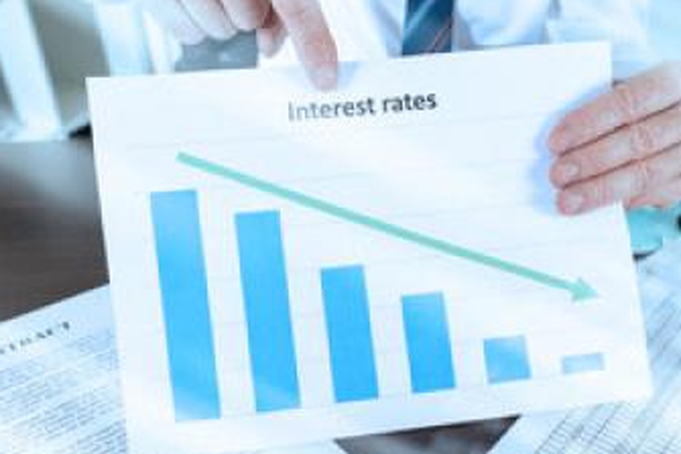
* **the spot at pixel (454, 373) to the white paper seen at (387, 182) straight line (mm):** 114
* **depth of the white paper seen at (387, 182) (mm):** 476
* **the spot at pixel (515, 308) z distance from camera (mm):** 486
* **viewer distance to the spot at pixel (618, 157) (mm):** 492
